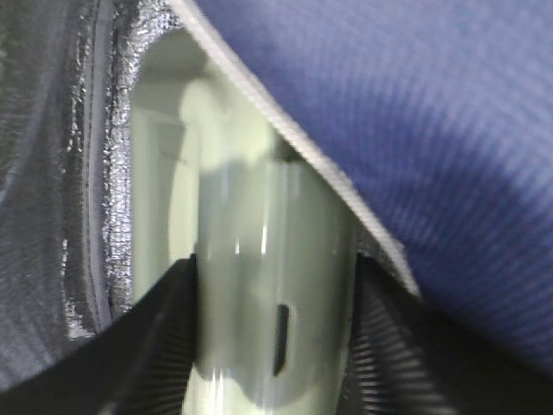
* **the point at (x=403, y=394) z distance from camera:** 7.6 cm.
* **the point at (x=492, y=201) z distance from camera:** 6.9 cm.
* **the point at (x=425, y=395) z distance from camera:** 6.5 cm.
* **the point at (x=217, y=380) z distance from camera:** 10.7 cm.
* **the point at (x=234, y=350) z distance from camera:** 10.3 cm.
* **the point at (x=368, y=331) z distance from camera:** 9.8 cm.
